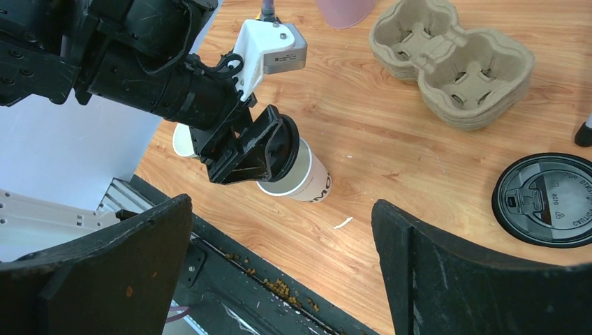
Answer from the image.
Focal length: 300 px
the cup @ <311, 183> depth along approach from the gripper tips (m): 0.160
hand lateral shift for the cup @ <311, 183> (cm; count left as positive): -3.0
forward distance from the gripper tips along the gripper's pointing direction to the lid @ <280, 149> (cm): 15.7
